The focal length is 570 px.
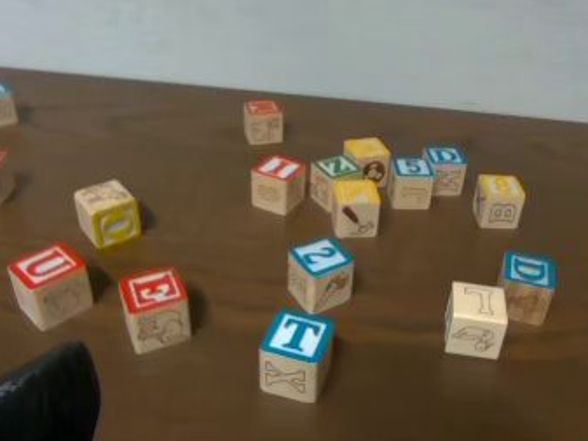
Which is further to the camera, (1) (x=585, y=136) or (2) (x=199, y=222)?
(1) (x=585, y=136)

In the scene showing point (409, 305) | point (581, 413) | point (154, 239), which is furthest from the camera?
point (154, 239)

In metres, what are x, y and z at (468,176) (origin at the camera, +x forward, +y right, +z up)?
(0.482, 0.154, 0.038)

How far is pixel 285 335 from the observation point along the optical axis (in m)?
0.290

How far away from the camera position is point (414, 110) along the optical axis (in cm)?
59.1

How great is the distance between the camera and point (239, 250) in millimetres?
397

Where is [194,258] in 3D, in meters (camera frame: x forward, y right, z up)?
(0.388, -0.063, -0.025)

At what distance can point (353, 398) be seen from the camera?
0.973ft

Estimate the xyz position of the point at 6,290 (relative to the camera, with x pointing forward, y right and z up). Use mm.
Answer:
(362, -167, -40)

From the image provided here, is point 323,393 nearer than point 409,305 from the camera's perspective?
Yes

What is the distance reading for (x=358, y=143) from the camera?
0.459 metres

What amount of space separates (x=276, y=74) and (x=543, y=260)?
369mm

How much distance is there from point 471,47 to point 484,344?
0.361 metres

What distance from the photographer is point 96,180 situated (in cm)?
46.5

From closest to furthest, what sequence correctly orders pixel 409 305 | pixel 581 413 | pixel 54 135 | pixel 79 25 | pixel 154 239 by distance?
pixel 581 413 < pixel 409 305 < pixel 154 239 < pixel 54 135 < pixel 79 25

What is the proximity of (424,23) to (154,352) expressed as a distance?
411 mm

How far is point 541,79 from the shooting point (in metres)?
0.565

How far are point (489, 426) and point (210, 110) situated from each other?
40.5cm

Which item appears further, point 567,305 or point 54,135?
point 54,135

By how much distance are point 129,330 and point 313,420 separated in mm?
108

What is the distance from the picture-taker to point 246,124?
1.691 feet

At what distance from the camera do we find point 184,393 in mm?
301

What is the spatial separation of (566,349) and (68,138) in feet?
1.421
